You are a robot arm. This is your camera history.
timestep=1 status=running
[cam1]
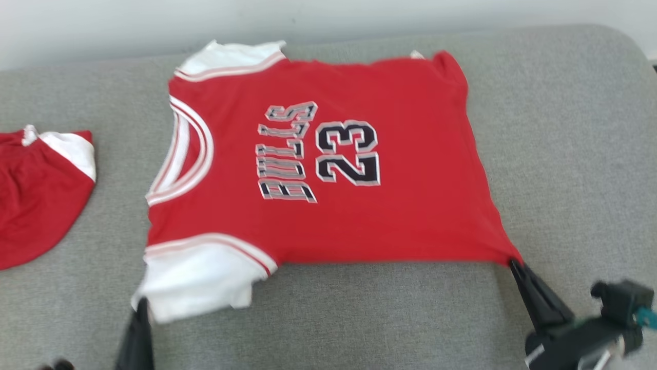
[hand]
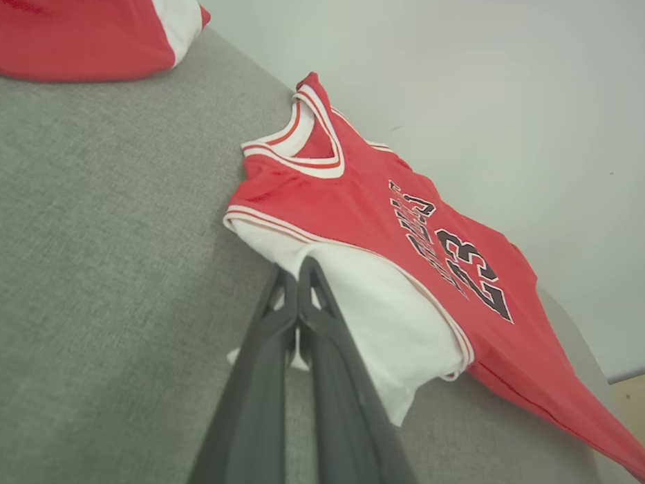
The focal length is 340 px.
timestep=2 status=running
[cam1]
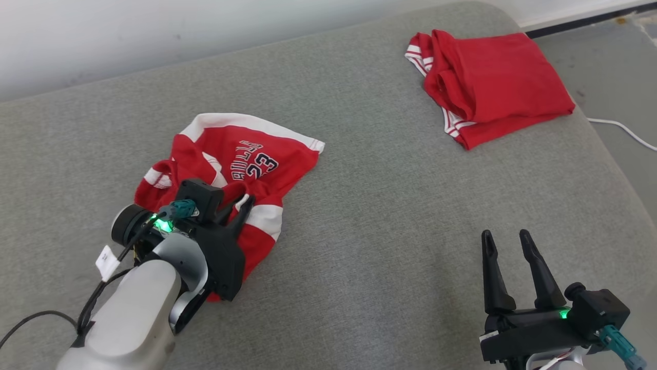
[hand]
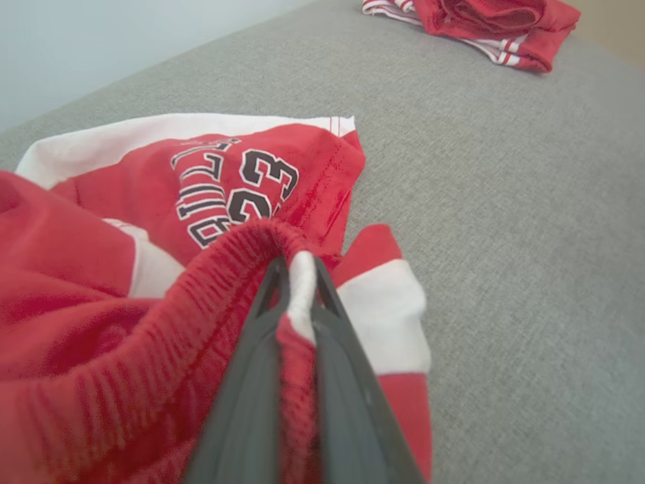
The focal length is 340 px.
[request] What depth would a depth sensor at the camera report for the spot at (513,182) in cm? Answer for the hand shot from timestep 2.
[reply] 21.5
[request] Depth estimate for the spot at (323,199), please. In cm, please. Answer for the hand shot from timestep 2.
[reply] 17.5
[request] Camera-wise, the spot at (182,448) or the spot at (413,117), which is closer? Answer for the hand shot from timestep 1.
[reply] spot at (182,448)
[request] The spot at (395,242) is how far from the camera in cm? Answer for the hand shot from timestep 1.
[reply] 25.6
